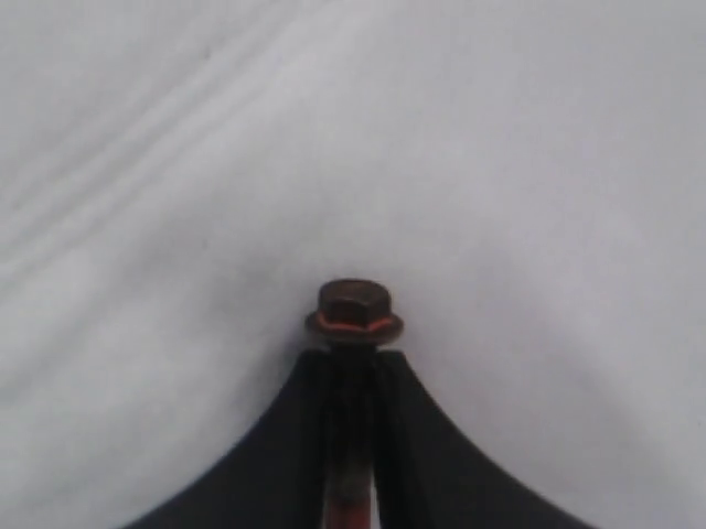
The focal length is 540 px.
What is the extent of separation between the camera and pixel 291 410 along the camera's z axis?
8.8 centimetres

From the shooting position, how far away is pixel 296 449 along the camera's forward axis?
77 mm

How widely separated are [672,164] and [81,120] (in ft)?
0.47

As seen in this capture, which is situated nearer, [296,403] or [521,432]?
[296,403]

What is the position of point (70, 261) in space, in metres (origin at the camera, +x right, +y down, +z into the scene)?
(-0.054, 0.004, 0.104)

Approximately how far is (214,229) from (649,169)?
0.365 feet

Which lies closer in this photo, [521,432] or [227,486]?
[227,486]

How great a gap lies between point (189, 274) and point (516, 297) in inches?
3.10

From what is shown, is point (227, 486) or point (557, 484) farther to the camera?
point (557, 484)

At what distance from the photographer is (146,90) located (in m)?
0.10

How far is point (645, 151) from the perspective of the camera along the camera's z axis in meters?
0.14

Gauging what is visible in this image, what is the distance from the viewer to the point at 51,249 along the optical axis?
103 mm

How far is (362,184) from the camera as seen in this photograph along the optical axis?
0.12m

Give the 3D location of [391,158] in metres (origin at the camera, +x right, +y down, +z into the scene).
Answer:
(0.008, -0.018, 0.120)

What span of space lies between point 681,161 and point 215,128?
120mm

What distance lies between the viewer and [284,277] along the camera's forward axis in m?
0.12

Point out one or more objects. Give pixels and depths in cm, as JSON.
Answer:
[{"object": "reddish bolt", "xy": [353, 312], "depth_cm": 10.6}]

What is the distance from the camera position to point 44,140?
0.10m
